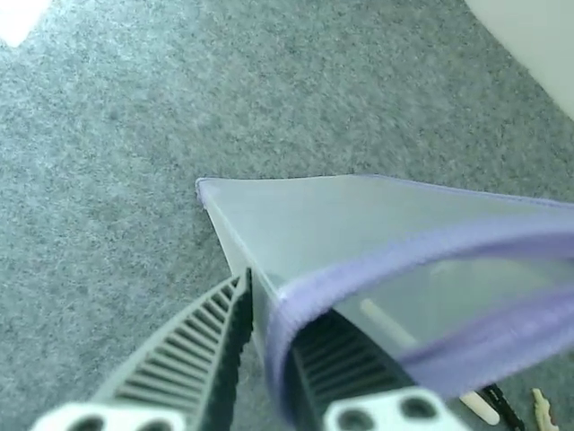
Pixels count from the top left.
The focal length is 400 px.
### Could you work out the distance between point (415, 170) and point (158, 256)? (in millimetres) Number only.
220

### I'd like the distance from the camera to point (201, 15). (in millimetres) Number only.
314

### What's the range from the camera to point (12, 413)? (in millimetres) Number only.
228

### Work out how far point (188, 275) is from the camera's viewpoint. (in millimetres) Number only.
272

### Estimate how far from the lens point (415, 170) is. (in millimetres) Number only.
345

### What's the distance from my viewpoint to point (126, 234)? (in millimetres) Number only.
265

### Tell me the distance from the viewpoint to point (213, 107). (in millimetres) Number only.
301

